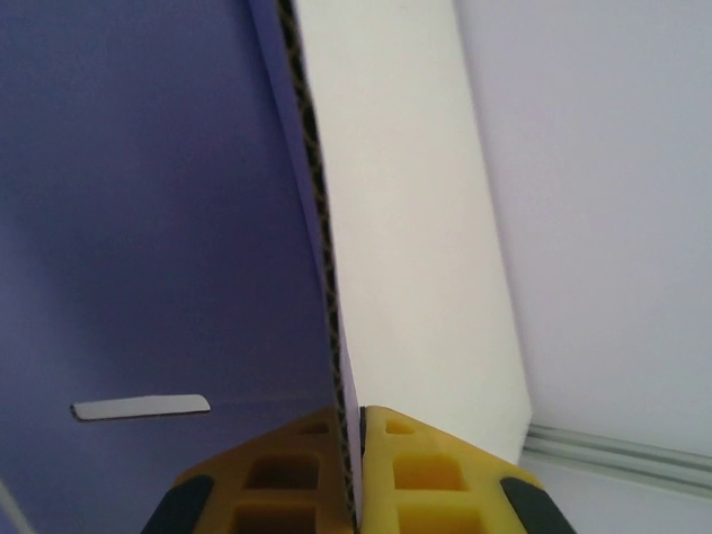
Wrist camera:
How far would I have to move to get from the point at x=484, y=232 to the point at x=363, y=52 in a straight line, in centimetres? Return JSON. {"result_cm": 24.4}
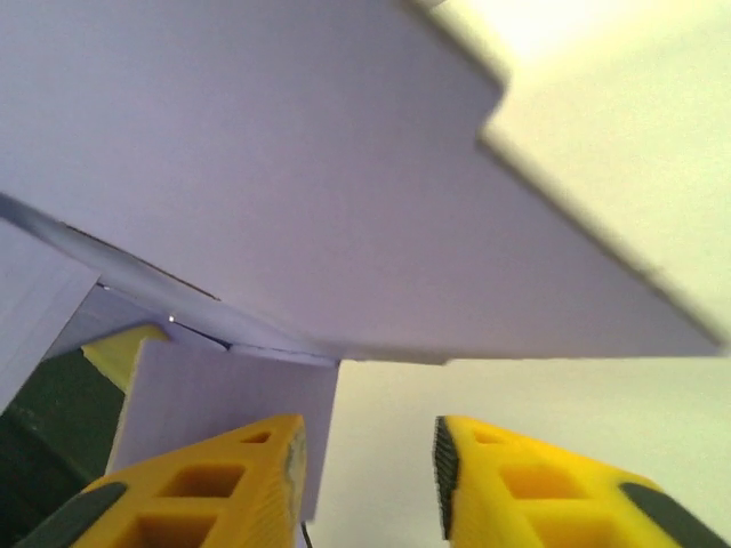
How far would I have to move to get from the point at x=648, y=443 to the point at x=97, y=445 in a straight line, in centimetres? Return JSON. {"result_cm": 23.6}
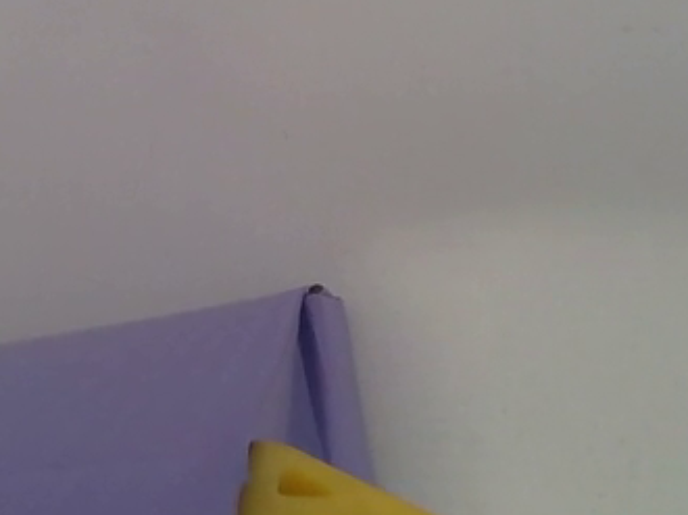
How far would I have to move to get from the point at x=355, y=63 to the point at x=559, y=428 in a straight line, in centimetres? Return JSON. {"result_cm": 10.6}
